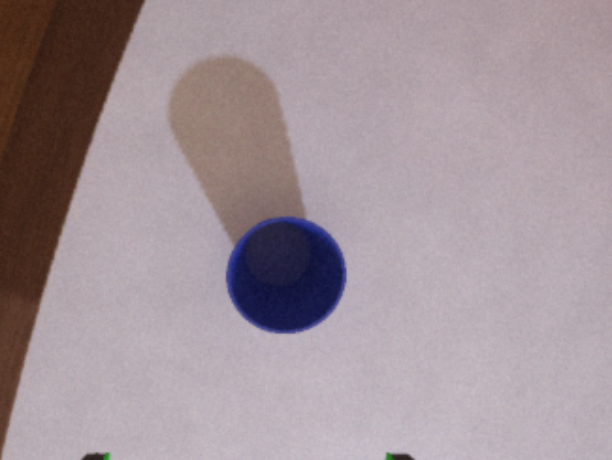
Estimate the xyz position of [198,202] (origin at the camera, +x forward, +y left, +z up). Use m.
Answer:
(0.505, 0.093, 0.024)

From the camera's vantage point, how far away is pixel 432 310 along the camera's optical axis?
0.551 m

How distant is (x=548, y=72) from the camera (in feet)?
1.725

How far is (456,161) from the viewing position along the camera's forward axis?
529 mm

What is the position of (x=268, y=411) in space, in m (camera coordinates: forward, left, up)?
(0.548, 0.035, -0.176)

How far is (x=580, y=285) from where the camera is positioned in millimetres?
569

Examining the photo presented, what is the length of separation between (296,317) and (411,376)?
166 mm

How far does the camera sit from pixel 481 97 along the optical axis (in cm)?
52.2

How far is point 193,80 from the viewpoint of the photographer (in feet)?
1.596

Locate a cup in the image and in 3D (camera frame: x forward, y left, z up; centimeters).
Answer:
(287, 276), at (52.3, 1.7, -4.1)

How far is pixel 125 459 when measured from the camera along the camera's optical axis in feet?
1.767

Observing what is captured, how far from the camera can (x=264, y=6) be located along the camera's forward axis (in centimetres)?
48.4
